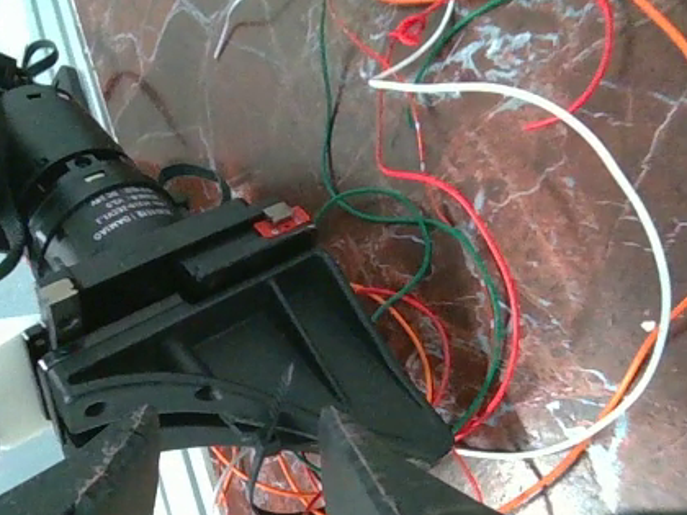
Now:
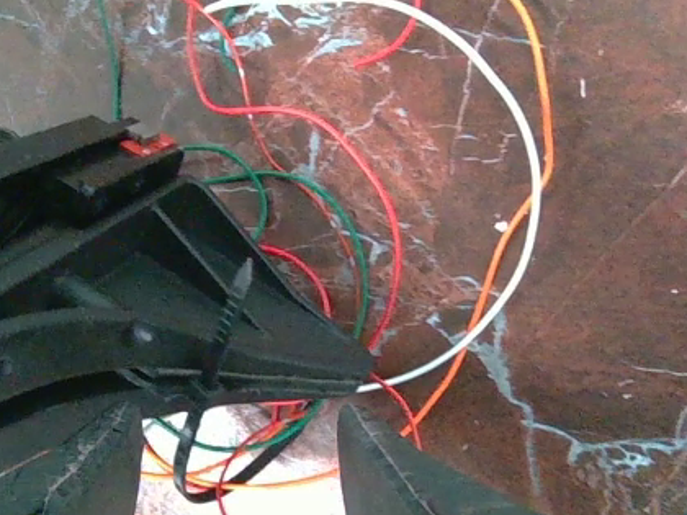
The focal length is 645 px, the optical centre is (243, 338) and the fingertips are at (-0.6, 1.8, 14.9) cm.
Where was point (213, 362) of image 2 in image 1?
[271, 420]
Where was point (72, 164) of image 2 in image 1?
[203, 247]
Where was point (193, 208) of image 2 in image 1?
[313, 279]
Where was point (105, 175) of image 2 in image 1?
[220, 260]
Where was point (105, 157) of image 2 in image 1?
[236, 238]
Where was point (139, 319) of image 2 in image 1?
[213, 384]
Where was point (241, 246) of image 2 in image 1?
[351, 314]
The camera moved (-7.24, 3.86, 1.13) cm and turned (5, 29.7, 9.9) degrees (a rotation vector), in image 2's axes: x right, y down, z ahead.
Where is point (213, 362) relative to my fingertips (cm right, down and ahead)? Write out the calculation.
Match in image 1: (271, 420)
Lens distortion: small
Without the rotation = (271, 420) rotated by (-5, -29.7, -9.9) degrees = (-67, 517)
Shift in x = -67 - 213 = -280 px
Pixels from centre = -67 - 243 = -310 px
Depth = (focal length × move right - pixels from centre × move ahead) / shift = (645 × (-7.24) - (-310) × 1.13) / (-280) = (-4669.8 - (-350.3)) / (-280) = -4319.5 / (-280) = 15.4 cm
Right of the camera = (x - centre x) × depth / focal length = (213 - 243) × 15.4 / 645 = -0.7 cm
Down from the camera = (y - centre y) × depth / focal length = (362 - 338) × 15.4 / 645 = 0.6 cm
From the fingertips = (right, down, depth) - fingertips = (-0.7, 0.6, 15.4) - (-0.6, 1.8, 14.9) = (-0.1, -1.2, 0.5) cm
Between the fingers? maybe
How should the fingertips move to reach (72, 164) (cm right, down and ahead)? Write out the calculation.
Match in image 1: (203, 247)
Lens distortion: small
Without the rotation = (203, 247) rotated by (-5, -29.7, -9.9) degrees = (-190, 336)
Shift in x = -190 - 72 = -262 px
Pixels from centre = -190 - 243 = -433 px
Depth = (focal length × move right - pixels from centre × move ahead) / shift = (645 × (-7.24) - (-433) × 1.13) / (-262) = (-4669.8 - (-489.29)) / (-262) = -4180.51 / (-262) = 16.0 cm
Right of the camera = (x - centre x) × depth / focal length = (72 - 243) × 16.0 / 645 = -4.2 cm
Down from the camera = (y - centre y) × depth / focal length = (164 - 338) × 16.0 / 645 = -4.3 cm
From the fingertips = (right, down, depth) - fingertips = (-4.2, -4.3, 16.0) - (-0.6, 1.8, 14.9) = (-3.6, -6.1, 1.1) cm
Between the fingers? no
